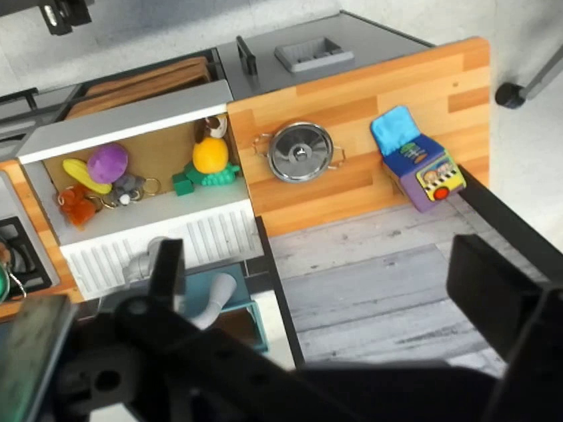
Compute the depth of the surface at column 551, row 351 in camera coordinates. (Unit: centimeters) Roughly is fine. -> 10 centimeters
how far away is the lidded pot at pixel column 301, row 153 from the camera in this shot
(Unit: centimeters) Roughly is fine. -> 73 centimeters
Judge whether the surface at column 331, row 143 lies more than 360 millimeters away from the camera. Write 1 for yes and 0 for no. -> 1
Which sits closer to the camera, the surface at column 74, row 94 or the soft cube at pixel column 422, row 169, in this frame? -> the soft cube at pixel column 422, row 169
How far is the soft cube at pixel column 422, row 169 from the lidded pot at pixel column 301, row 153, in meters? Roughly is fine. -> 0.17 meters
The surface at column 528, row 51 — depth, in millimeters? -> 1379 millimeters
